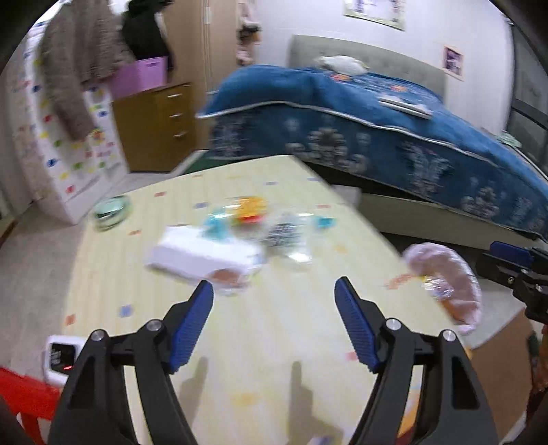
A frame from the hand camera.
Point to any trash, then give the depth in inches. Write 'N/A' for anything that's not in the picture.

(249, 210), 10.9 inches

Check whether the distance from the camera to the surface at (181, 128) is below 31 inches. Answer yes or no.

No

